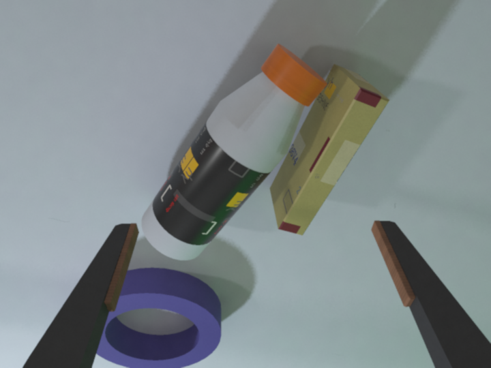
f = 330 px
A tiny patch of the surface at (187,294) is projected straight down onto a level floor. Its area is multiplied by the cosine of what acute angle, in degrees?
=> 90 deg.
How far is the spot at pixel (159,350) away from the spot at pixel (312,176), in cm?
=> 23.3 cm.
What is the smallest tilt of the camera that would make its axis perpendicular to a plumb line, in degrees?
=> 55 deg.
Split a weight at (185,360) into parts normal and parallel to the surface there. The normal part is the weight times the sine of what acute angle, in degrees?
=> 90 deg.
